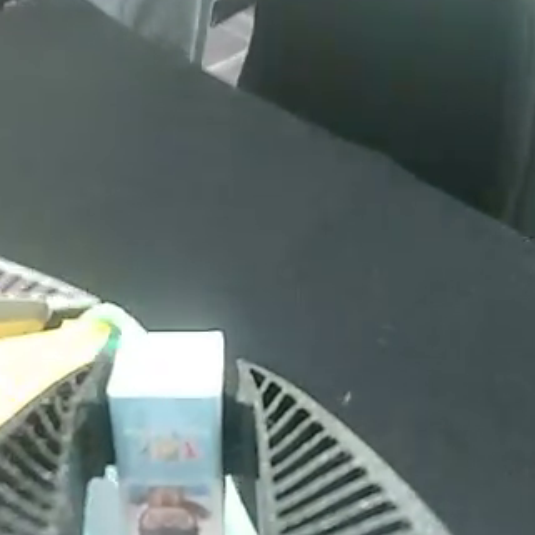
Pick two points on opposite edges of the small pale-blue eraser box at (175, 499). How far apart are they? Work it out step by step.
Real span: about 1.6 cm
Opposite edges: (121, 500), (221, 499)
Span in pixels = sqrt((221 - 121)^2 + (500 - 499)^2) = 100 px
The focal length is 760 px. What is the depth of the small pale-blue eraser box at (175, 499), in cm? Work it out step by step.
Distance from the camera = focal length * real span / span in pixels = 760 * 1.6 / 100 = 12.2 cm
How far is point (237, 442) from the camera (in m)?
0.117
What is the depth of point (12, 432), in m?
0.102
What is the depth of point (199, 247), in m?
0.531
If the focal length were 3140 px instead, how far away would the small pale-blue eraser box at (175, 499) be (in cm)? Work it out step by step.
Distance from the camera = focal length * real span / span in pixels = 3140 * 1.6 / 100 = 50.2 cm
